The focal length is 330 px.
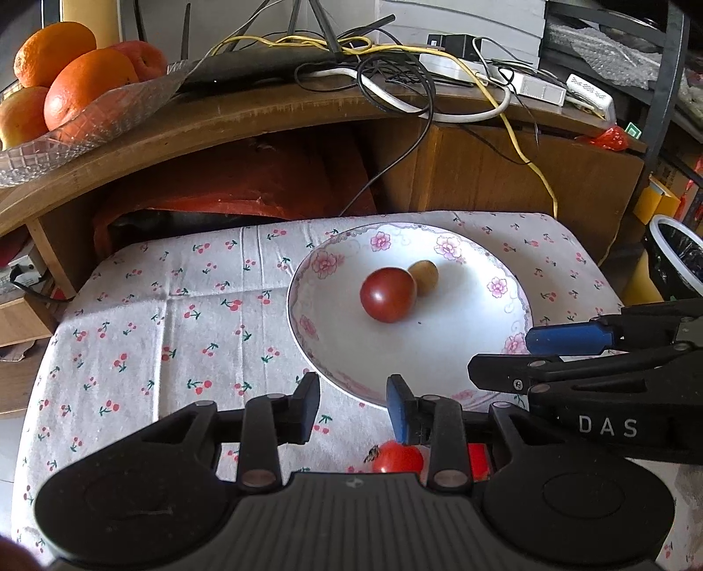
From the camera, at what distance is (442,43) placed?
15.09 inches

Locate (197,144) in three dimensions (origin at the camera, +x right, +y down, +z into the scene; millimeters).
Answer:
(-118, -121, 206)

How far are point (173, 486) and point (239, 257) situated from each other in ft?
0.880

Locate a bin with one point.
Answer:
[677, 259]

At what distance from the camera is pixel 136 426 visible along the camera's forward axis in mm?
181

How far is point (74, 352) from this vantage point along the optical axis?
0.688ft

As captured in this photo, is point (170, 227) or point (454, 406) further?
point (170, 227)

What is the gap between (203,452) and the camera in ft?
0.219

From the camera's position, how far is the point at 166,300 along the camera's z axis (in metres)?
0.260

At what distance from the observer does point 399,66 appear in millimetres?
286

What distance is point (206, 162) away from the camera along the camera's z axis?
32.4 cm

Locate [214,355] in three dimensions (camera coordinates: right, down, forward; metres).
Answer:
(-0.105, 0.038, 0.230)

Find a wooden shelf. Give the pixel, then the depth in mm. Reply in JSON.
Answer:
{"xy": [273, 117], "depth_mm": 217}

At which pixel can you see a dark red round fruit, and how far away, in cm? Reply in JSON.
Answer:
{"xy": [388, 295], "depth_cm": 22.8}

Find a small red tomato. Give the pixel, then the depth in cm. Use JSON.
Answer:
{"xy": [398, 457], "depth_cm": 16.6}

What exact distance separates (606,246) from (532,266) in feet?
1.132

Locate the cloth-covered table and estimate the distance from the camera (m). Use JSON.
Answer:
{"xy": [145, 334], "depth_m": 0.235}

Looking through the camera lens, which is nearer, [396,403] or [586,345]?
[396,403]

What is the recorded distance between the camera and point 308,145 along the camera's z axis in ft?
1.296

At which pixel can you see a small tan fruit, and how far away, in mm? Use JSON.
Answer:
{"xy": [424, 278], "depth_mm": 263}

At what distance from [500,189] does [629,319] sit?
0.267m

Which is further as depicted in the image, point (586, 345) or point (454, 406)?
point (586, 345)

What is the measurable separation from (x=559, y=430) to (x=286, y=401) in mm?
88
